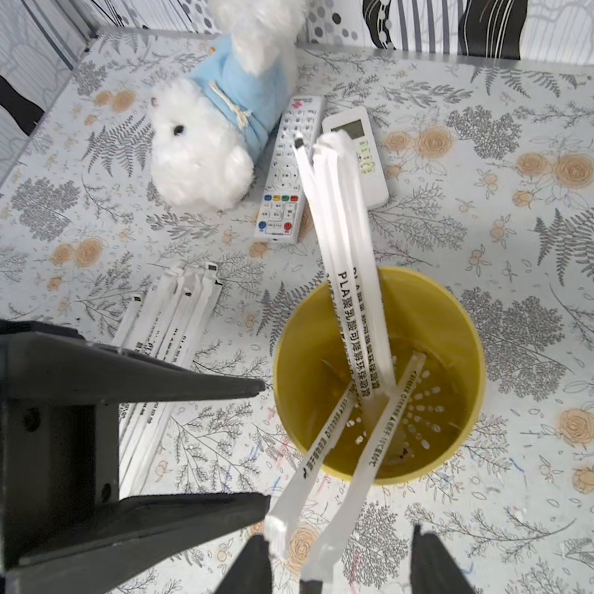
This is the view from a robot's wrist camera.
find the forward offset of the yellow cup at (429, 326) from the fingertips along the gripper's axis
Roughly 6.8 in.
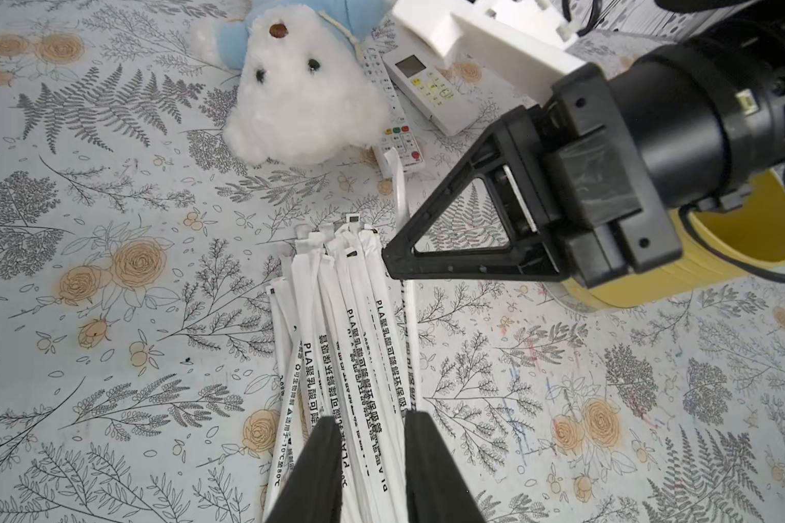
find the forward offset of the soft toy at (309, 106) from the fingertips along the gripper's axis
Roughly 9.2 in.
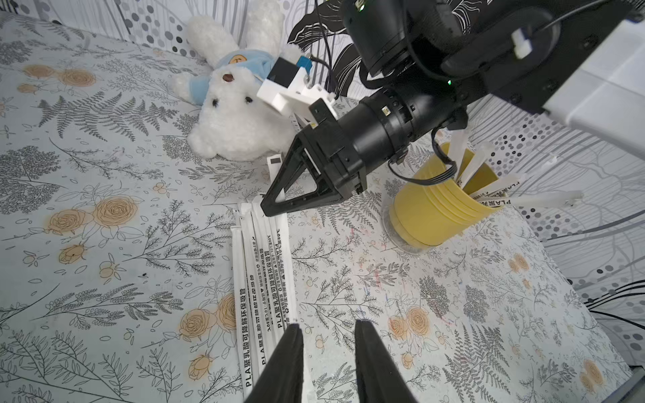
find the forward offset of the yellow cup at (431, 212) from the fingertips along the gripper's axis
Roughly 8.3 in.
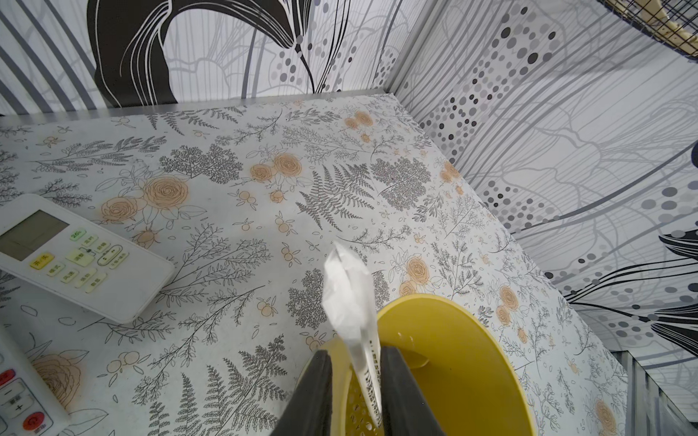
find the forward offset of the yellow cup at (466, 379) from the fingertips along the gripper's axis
Roughly 1.8 in.
